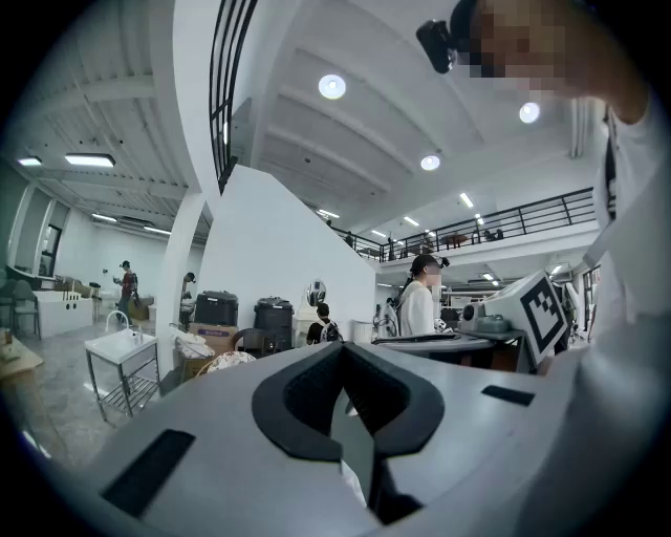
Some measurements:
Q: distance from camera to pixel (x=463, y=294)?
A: Along the camera's viewing axis, pixel (x=463, y=294) is 3.54m out.
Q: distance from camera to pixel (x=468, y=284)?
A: Along the camera's viewing axis, pixel (x=468, y=284) is 6.57m out.
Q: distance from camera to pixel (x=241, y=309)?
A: Along the camera's viewing axis, pixel (x=241, y=309) is 2.40m out.
